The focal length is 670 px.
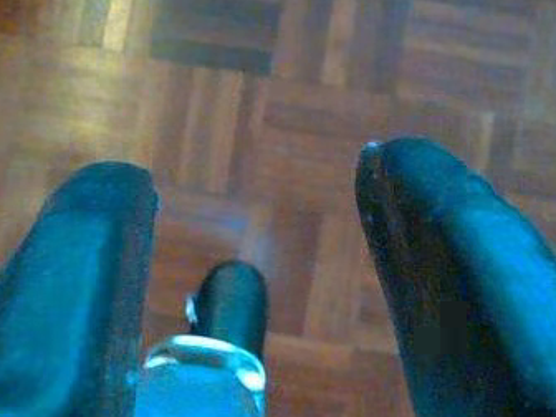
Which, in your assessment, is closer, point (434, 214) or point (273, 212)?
point (434, 214)

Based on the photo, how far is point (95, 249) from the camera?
68 mm

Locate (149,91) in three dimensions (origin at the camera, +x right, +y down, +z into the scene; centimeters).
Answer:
(-13.3, -12.0, 67.6)

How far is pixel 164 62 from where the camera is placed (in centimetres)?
67.1

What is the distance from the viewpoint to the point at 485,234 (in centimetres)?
7.0

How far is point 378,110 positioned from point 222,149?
0.17 m

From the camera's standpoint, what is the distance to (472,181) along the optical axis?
80 mm

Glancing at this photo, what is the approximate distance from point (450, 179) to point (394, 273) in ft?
0.06

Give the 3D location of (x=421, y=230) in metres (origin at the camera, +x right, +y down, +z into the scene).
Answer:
(0.016, 0.002, 0.079)

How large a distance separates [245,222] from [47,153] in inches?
8.62

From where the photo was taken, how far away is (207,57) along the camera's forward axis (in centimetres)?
67.0

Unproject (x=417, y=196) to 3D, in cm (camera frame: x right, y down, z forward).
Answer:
(1.7, -0.2, 8.2)

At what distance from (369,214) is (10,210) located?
0.65m

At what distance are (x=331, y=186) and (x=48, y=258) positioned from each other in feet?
2.06

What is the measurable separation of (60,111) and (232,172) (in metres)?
0.19

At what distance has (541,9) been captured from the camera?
664 mm

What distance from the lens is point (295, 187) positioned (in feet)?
2.26

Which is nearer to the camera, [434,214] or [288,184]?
[434,214]

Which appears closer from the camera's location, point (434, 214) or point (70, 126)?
point (434, 214)

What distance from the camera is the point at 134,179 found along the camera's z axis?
0.09 metres

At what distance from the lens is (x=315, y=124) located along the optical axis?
680 millimetres
